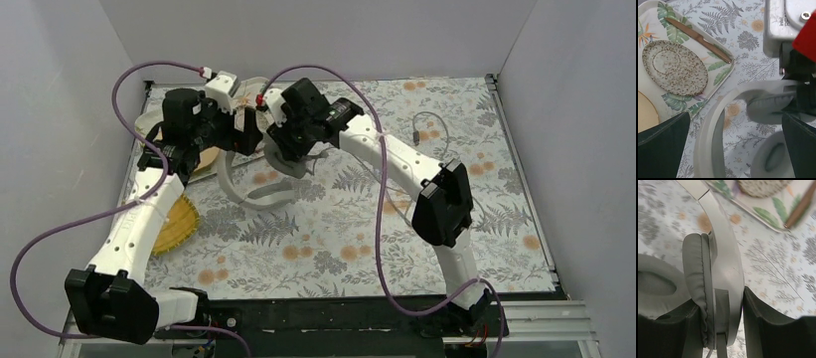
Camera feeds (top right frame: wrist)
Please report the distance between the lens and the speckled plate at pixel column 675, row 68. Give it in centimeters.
40.0 cm.

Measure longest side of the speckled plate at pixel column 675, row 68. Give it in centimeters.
17.5 cm.

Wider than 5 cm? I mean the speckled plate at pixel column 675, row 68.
Yes.

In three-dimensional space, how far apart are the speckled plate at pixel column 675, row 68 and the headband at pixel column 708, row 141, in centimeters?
28.0 cm.

